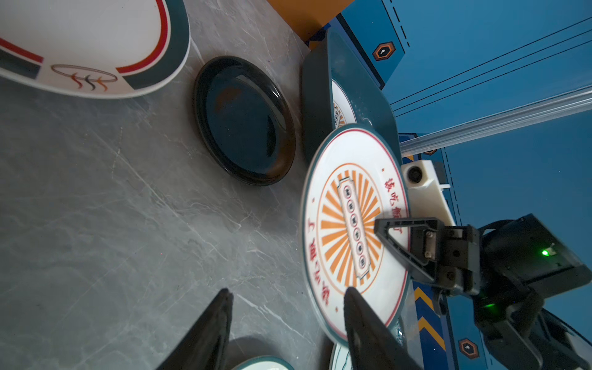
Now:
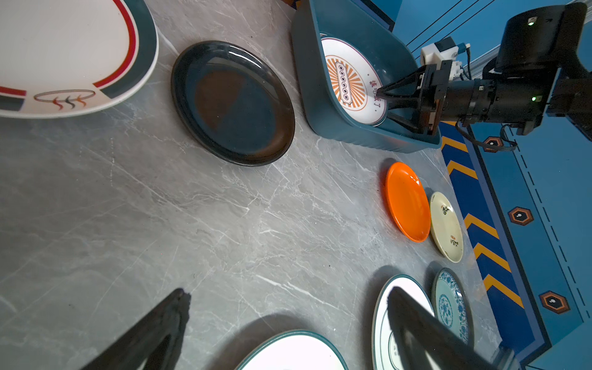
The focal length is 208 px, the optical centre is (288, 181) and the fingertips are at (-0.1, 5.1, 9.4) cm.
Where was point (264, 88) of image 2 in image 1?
[273, 114]
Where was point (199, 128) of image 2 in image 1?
[211, 137]
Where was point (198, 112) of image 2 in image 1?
[213, 121]
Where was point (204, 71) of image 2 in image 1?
[227, 84]
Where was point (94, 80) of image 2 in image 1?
[118, 65]
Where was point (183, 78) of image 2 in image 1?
[208, 86]
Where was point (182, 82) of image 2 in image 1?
[205, 89]
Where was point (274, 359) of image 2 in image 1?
out of view
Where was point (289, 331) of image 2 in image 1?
[261, 356]
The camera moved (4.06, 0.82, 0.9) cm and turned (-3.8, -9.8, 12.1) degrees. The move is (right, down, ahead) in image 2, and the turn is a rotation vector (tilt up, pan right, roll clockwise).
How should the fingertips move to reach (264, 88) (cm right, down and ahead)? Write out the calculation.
Match in image 1: (273, 114)
Lens distortion: small
Without the rotation = (273, 114) rotated by (3.8, 9.8, -12.1) degrees = (293, 100)
Parallax in x = 293 − 264 = 29 px
Pixels from centre = 293 − 288 = 5 px
Depth = (focal length × move right − pixels from centre × move ahead) / parallax = (208 × 4.06 − 5 × 0.9) / 29 = (844.48 − 4.5) / 29 = 839.98 / 29 = 29.0 cm
Right of the camera ≈ -3.4 cm
Down from the camera ≈ -12.1 cm
Offset = (right, down, depth) − fingertips = (-3.4, -12.1, 29.0) − (-0.1, 5.1, 9.4) = (-3.3, -17.2, 19.6) cm
Between the fingers? no
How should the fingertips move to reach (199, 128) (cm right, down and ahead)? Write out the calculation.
Match in image 1: (211, 137)
Lens distortion: small
Without the rotation = (211, 137) rotated by (3.8, 9.8, -12.1) degrees = (240, 138)
Parallax in x = 240 − 199 = 41 px
Pixels from centre = 240 − 288 = -48 px
Depth = (focal length × move right − pixels from centre × move ahead) / parallax = (208 × 4.06 − (-48) × 0.9) / 41 = (844.48 − (-43.2)) / 41 = 887.68 / 41 = 21.7 cm
Right of the camera ≈ -9.3 cm
Down from the camera ≈ -5.1 cm
Offset = (right, down, depth) − fingertips = (-9.3, -5.1, 21.7) − (-0.1, 5.1, 9.4) = (-9.2, -10.2, 12.3) cm
Between the fingers? no
